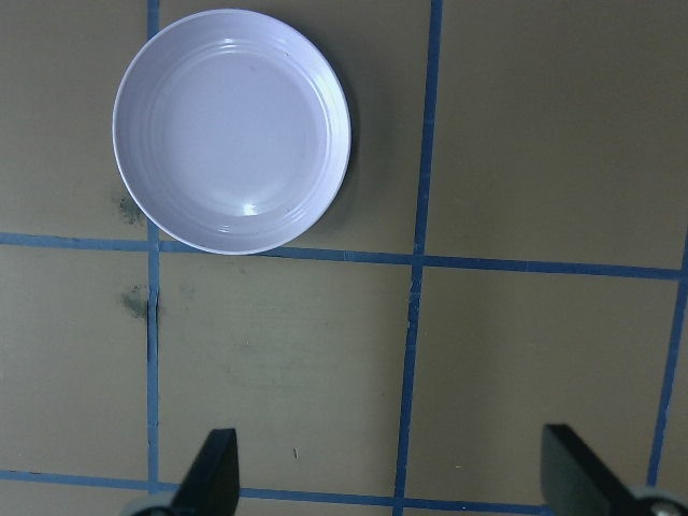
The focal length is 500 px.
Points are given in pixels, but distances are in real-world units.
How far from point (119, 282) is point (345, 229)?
21.4 centimetres

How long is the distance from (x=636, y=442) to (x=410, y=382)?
22.3 cm

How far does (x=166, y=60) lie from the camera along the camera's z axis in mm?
413

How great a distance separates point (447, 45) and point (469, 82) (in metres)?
0.036

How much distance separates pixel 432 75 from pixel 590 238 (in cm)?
20.0

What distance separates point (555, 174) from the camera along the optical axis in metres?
0.435

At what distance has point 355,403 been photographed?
1.540 feet

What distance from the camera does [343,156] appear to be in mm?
416

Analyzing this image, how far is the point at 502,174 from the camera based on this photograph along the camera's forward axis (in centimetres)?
43.6

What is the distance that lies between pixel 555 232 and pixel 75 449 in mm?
499

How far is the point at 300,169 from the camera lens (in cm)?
43.7

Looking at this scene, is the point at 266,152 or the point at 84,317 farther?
the point at 84,317

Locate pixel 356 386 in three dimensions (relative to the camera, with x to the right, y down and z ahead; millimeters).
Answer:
(6, 124, 467)

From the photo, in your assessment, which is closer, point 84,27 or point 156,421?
point 84,27

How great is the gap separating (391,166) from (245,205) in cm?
13.4

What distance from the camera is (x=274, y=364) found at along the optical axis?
0.466m

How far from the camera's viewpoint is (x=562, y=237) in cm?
44.2

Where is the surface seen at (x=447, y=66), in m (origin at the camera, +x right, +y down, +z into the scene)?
(0.083, -0.161, 0.424)

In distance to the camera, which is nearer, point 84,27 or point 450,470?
point 84,27

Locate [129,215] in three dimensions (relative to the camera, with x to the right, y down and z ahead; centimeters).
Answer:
(-19.9, -3.6, 44.9)

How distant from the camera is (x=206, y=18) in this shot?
0.401 metres
